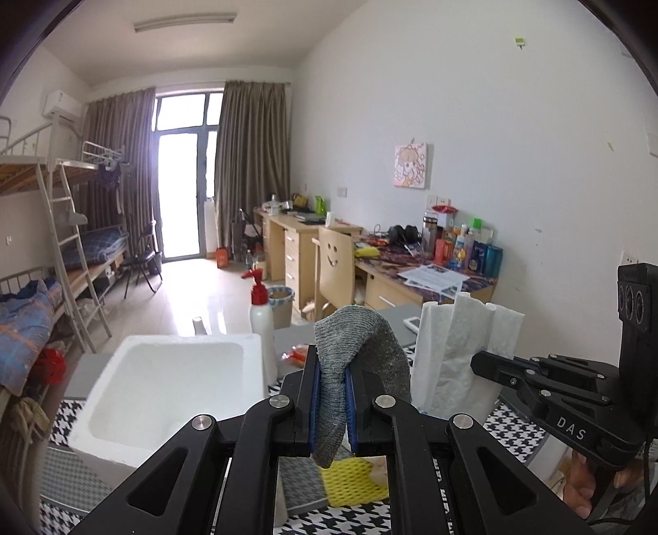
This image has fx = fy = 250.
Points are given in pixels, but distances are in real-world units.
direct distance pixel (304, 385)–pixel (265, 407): 0.8 in.
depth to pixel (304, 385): 3.5 in.
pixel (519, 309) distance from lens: 38.2 in.
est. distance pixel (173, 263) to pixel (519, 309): 158.8 in.
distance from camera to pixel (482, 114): 35.9 in.
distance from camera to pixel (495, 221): 40.7 in.
